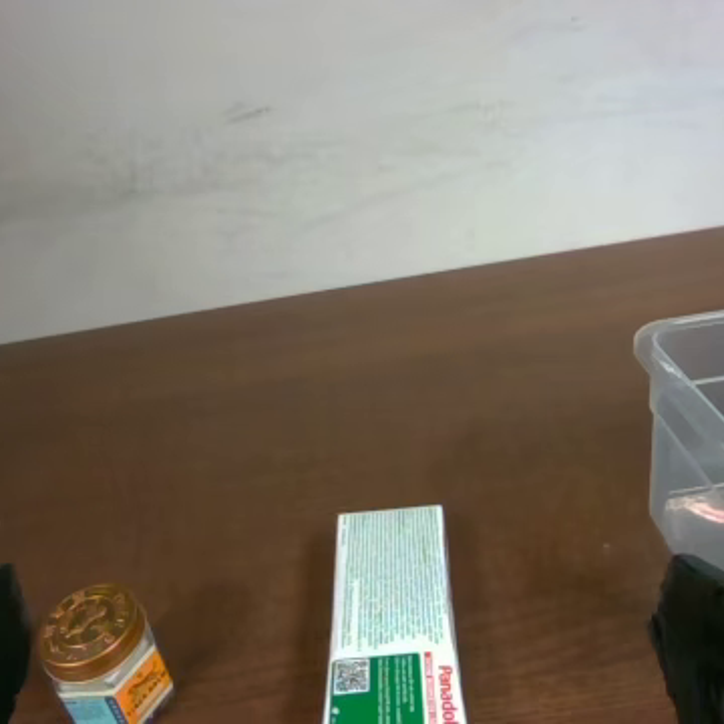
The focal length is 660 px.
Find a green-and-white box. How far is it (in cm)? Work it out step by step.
Position in the image: (393, 662)
Edges: (332, 614), (451, 614)
Size in the image = 451 - 332 = 119 px
Actual size: about 4.8 cm
Depth = focal length * actual size / size in the image = 660 * 4.8 / 119 = 26.6 cm
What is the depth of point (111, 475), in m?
0.422
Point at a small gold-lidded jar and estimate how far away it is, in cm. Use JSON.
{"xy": [101, 660], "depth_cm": 23.8}
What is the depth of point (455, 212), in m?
0.605
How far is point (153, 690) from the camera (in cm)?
26.1
